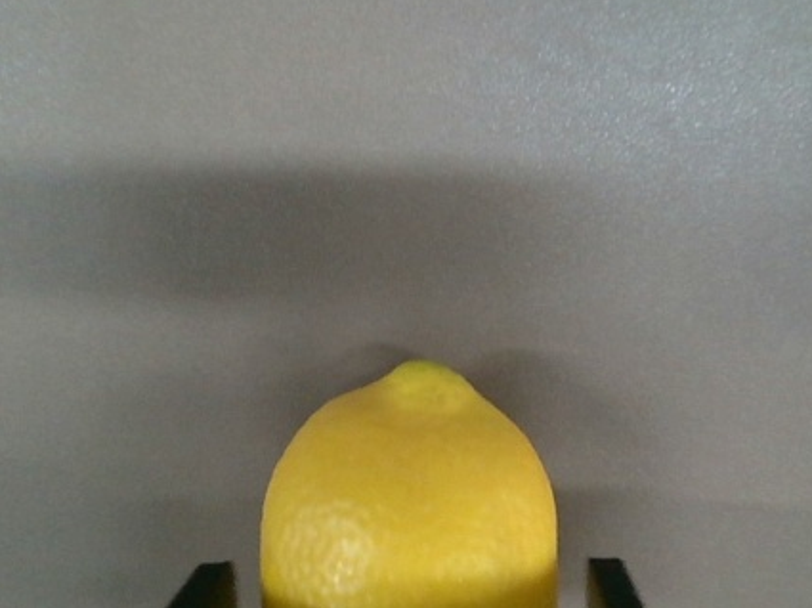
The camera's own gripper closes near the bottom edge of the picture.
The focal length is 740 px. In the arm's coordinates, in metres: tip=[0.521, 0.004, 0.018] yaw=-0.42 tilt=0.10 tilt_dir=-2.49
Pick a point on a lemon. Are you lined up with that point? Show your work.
Lemon: at (409, 574)
Where the gripper would land: (410, 585)
Error right in the image ~ 0.003 m
Error up in the image ~ 0.022 m
Image right, in the arm's axes = (cos(yaw), sin(yaw)) = (cos(-0.42), sin(-0.42)) = (0.913, -0.408)
Image up, in the arm's axes = (-sin(yaw), cos(yaw)) = (0.408, 0.913)
Move = error right * image right + error up * image up = 0.003 * (0.913, -0.408) + 0.022 * (0.408, 0.913) = (0.012, 0.019) m
Goal = tip + move = (0.521, 0.004) + (0.012, 0.019) = (0.533, 0.023) m
Distance to move = sqrt(0.012**2 + 0.019**2) = 0.022 m
Lined up (within 0.02 m)? 0.022 >= 0.02, so no
